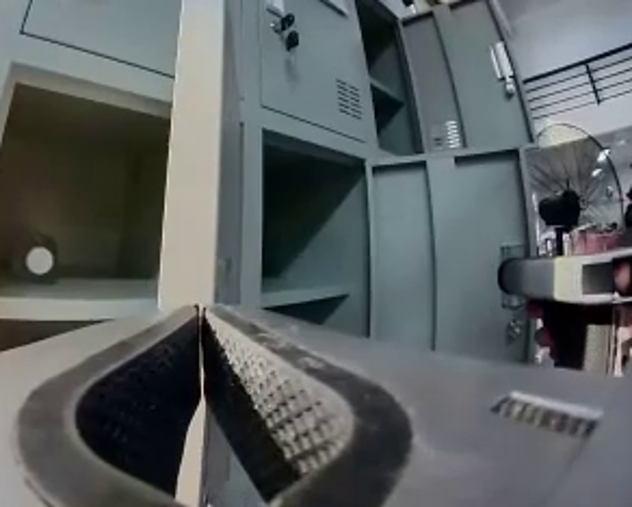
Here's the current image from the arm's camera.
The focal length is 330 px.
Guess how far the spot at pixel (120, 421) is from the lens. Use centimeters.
7 cm
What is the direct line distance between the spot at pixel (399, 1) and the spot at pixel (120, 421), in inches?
114 in
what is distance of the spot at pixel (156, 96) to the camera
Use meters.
0.27 m
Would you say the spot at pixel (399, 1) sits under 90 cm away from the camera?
No
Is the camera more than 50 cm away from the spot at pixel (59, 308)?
No
